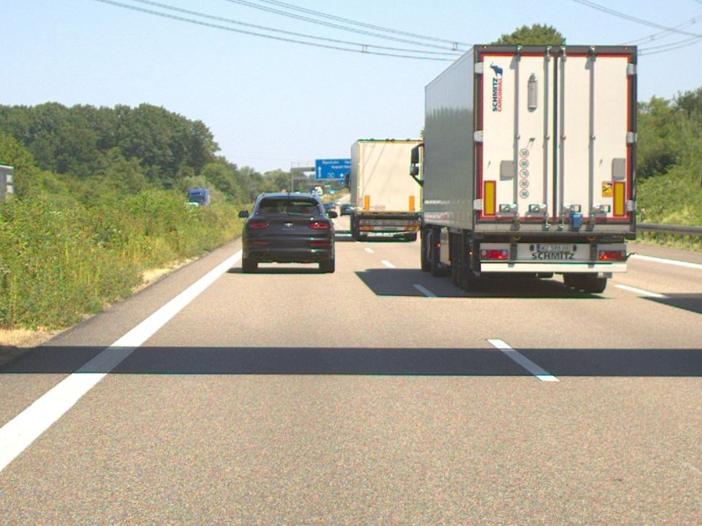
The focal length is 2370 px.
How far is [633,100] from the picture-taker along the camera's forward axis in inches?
1436

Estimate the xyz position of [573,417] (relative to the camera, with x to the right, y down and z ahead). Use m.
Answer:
(1.60, 1.10, 17.03)

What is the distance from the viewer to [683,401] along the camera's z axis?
18527 millimetres

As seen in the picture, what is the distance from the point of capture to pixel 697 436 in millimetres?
15751

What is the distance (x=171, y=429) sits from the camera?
1581cm

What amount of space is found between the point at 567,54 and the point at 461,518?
27.7 meters

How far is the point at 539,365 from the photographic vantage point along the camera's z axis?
22.5m

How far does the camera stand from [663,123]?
36227 millimetres

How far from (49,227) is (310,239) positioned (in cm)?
1424

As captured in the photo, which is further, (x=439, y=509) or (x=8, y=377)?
(x=8, y=377)

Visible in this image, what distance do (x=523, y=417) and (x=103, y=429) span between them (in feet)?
10.2

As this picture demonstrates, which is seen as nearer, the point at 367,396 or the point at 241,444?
the point at 241,444

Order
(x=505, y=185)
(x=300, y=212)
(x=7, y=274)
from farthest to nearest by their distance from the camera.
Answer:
(x=300, y=212)
(x=505, y=185)
(x=7, y=274)

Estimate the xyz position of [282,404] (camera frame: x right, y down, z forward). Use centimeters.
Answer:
(-52, 107, 1804)

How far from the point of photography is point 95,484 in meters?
12.8

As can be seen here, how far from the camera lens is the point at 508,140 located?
120 feet

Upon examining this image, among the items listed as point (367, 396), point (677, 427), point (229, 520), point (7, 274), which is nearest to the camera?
point (229, 520)

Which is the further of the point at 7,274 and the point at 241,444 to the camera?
the point at 7,274

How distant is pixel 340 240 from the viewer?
48742 mm

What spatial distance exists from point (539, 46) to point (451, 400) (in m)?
18.5

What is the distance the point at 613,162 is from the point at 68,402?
64.9 feet

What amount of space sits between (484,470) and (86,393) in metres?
5.88

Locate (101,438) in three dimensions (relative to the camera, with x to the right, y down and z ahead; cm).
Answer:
(-161, 112, 1523)
